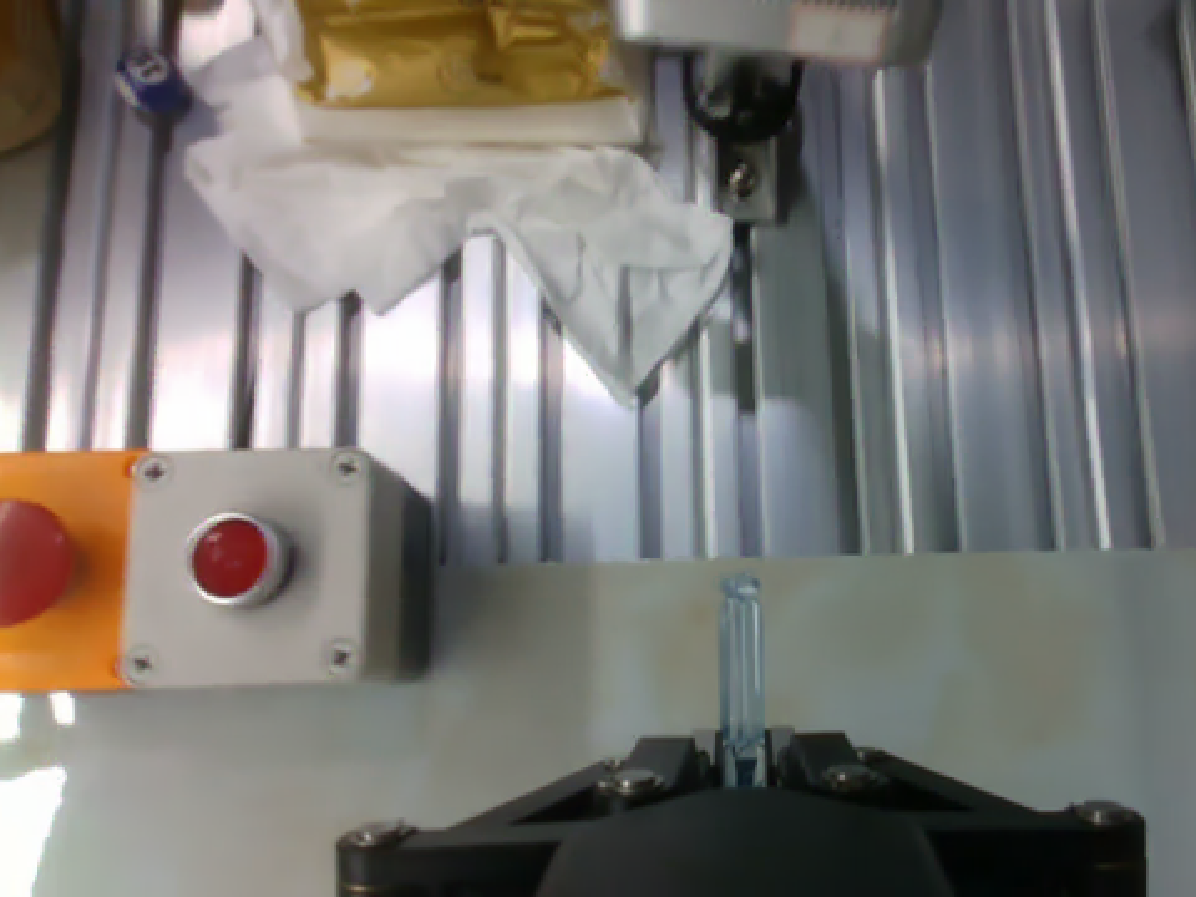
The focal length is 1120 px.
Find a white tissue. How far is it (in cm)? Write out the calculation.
Location: (347, 220)
Opposite edges: (193, 148), (705, 303)
Apparent span = sqrt((705 - 193)^2 + (303 - 148)^2) = 535 px
True span: about 21.5 cm
Depth = focal length * true span / apparent span = 1120 * 21.5 / 535 = 45.0 cm
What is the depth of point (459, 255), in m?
0.466
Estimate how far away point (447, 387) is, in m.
0.455
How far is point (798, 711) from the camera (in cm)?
43.3
